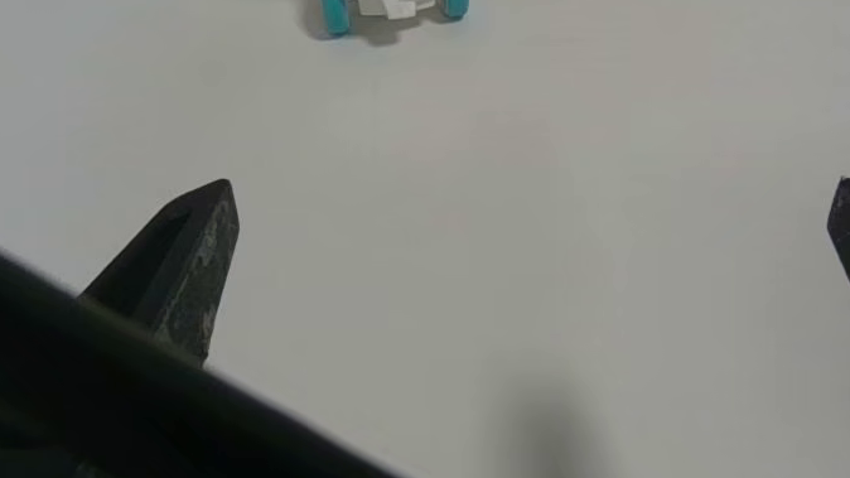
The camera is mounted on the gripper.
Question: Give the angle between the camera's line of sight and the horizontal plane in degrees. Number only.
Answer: 46

